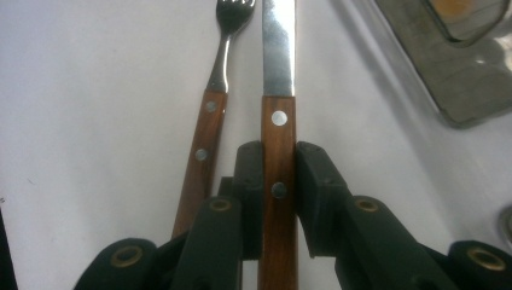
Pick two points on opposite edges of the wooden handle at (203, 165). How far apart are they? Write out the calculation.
Real size ≈ 1.4 cm
Edge pixels: (188, 163), (214, 168)
Apparent size = √((214 − 188)² + (168 − 163)²) = 26 px
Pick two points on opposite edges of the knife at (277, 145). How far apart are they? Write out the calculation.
Real size ≈ 1.1 cm
Edge pixels: (263, 145), (295, 145)
Apparent size = 295 − 263 = 32 px
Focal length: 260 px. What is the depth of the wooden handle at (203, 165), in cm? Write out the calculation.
Depth = focal length × real size ÷ apparent size = 260 × 1.4 ÷ 26 = 14.0 cm
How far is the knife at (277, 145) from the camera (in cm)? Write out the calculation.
Depth = focal length × real size ÷ apparent size = 260 × 1.1 ÷ 32 = 8.9 cm
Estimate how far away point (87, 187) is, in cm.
14.6
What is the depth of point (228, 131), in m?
0.149
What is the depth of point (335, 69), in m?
0.154
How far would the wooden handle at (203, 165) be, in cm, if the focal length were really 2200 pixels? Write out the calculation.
Depth = focal length × real size ÷ apparent size = 2200 × 1.4 ÷ 26 = 118.5 cm
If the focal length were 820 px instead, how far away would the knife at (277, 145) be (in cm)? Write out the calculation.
Depth = focal length × real size ÷ apparent size = 820 × 1.1 ÷ 32 = 28.2 cm
